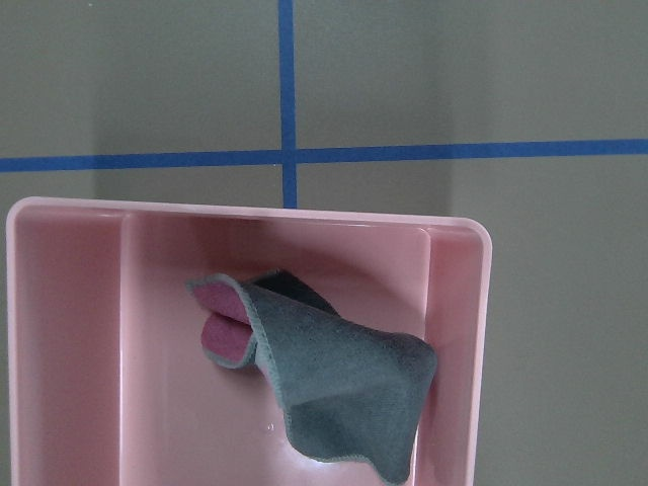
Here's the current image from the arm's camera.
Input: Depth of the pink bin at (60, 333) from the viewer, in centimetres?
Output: 28 centimetres
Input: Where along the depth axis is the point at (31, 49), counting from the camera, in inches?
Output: 13 inches
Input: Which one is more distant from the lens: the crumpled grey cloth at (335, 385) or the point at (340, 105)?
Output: the point at (340, 105)
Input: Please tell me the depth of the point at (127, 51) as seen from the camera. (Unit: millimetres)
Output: 329 millimetres
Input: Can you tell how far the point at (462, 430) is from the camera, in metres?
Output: 0.25 metres
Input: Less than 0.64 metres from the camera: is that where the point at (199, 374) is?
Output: yes
